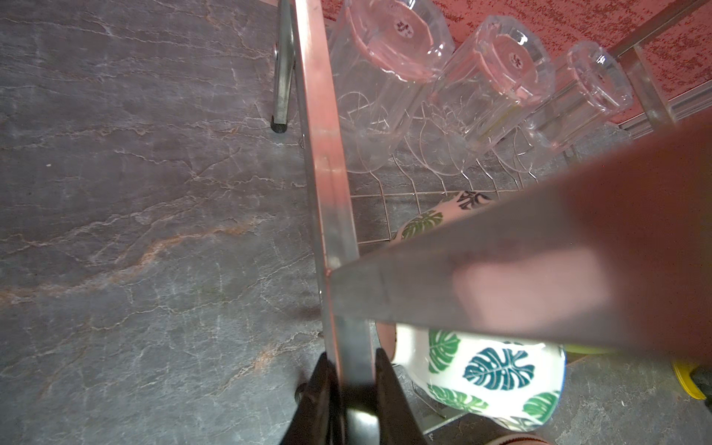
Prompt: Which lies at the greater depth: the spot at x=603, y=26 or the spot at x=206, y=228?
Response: the spot at x=603, y=26

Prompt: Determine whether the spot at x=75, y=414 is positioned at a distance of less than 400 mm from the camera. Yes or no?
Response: yes

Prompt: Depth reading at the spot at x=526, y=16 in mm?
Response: 338 mm

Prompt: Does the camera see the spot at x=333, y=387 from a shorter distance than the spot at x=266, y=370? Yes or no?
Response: yes

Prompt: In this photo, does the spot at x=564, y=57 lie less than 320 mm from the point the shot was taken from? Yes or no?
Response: yes

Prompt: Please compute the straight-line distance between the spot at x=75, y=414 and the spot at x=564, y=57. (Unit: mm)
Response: 438 mm

